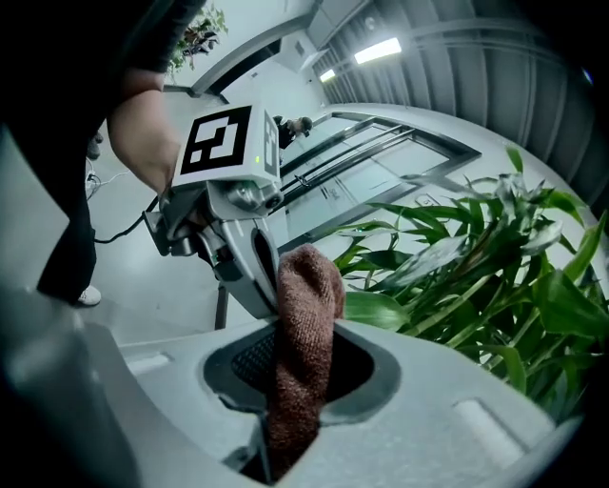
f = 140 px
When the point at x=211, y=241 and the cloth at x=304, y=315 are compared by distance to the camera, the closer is the cloth at x=304, y=315.
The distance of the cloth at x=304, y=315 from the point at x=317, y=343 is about 0.016 meters.
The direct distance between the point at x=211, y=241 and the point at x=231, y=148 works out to 0.070 meters.
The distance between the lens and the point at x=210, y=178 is 0.075 meters.
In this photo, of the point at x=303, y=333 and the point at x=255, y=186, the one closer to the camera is the point at x=303, y=333.
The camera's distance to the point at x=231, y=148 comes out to 0.075 meters.
